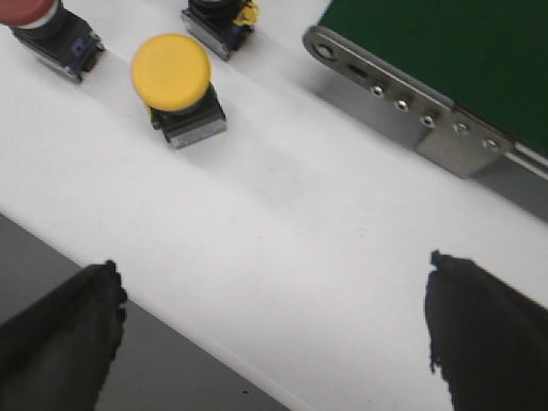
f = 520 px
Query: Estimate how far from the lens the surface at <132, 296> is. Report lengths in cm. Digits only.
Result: 30.2
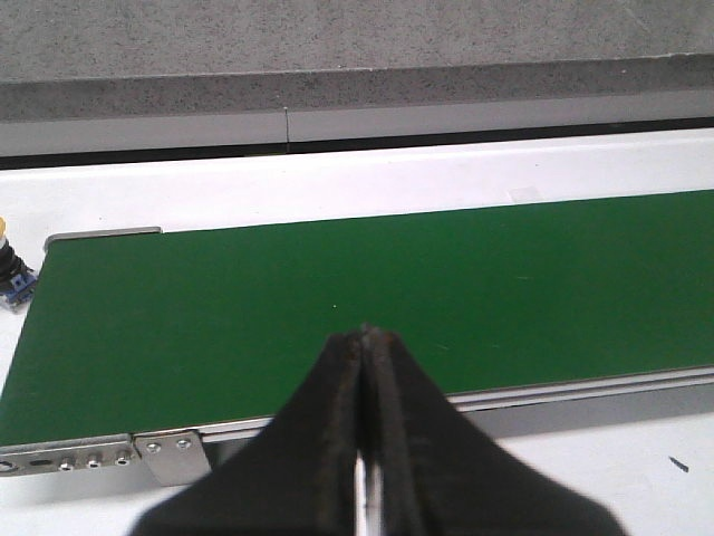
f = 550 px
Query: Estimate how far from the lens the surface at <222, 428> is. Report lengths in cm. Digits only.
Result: 30.1
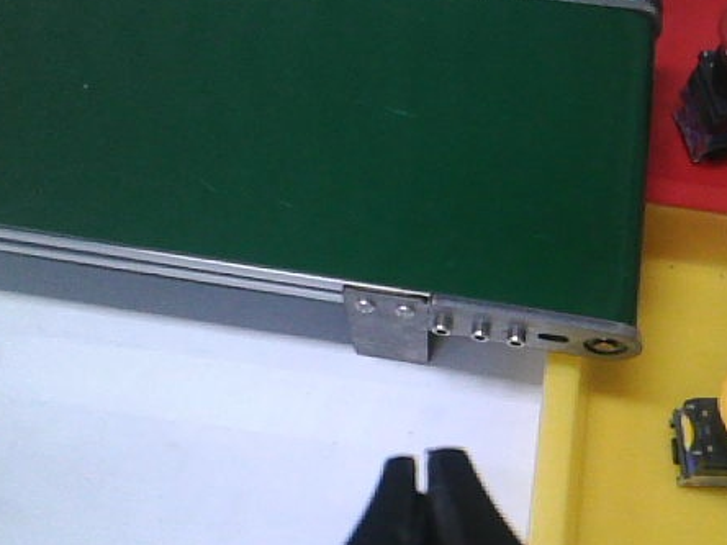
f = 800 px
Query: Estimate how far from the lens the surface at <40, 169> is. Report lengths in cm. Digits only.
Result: 33.3
